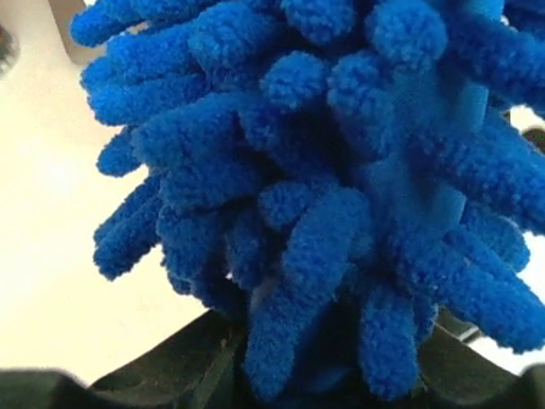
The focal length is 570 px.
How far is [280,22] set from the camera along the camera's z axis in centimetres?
7.7

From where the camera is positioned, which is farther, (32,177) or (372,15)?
(32,177)

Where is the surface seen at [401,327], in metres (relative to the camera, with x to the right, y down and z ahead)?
(0.018, 0.017, 0.079)

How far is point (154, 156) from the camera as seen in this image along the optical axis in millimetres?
78

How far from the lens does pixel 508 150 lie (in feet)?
0.229

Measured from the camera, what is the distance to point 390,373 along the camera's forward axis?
0.251ft

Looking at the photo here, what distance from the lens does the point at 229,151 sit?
0.266ft

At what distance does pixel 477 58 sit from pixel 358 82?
16 millimetres

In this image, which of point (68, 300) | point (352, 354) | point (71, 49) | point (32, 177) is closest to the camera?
point (352, 354)

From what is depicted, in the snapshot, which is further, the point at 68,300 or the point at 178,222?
the point at 68,300

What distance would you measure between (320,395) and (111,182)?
33.1cm

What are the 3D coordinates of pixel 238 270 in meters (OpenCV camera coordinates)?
(-0.005, 0.010, 0.086)

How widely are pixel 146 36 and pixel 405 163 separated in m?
0.046

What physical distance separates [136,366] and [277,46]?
0.050 metres

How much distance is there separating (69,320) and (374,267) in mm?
297

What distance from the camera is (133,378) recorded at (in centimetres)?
7.8

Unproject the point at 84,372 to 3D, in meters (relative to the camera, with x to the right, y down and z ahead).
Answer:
(-0.103, 0.092, 0.319)

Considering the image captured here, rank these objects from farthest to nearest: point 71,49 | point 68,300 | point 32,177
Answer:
point 71,49 > point 32,177 > point 68,300

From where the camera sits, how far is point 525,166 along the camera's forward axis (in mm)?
67

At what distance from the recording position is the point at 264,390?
0.087 m

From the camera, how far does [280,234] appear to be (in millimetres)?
82

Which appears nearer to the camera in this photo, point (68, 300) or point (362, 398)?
point (362, 398)

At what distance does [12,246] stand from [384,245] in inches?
13.85
